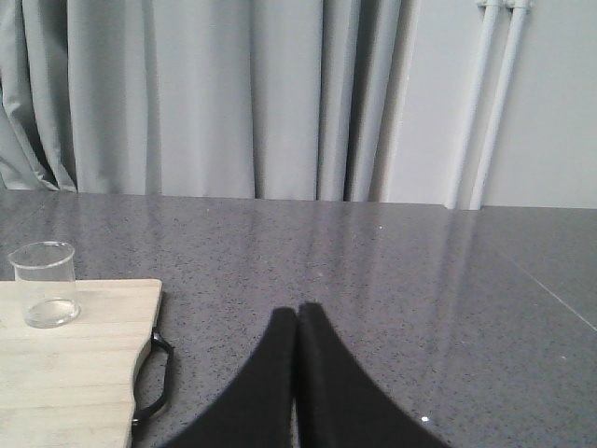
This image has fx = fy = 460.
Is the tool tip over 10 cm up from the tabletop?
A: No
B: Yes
B: Yes
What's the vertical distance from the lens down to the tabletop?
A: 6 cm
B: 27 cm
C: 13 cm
B: 27 cm
